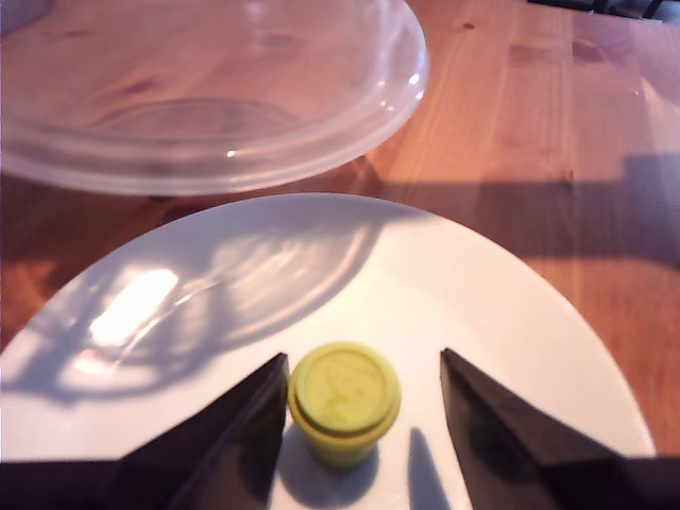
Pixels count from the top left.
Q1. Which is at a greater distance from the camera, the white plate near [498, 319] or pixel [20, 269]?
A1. pixel [20, 269]

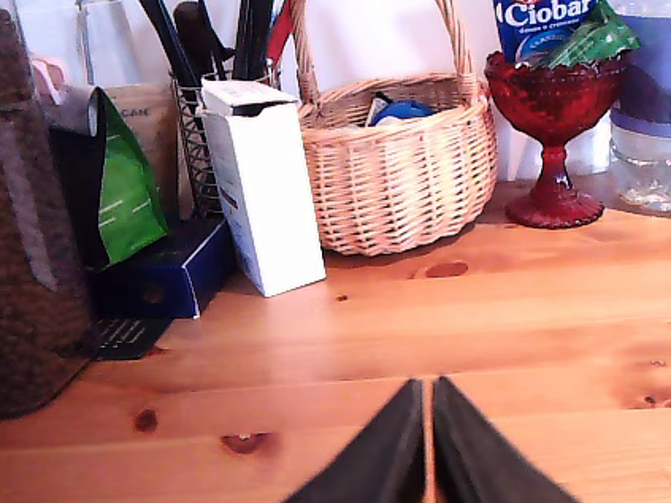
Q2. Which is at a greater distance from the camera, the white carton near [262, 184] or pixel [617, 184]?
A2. pixel [617, 184]

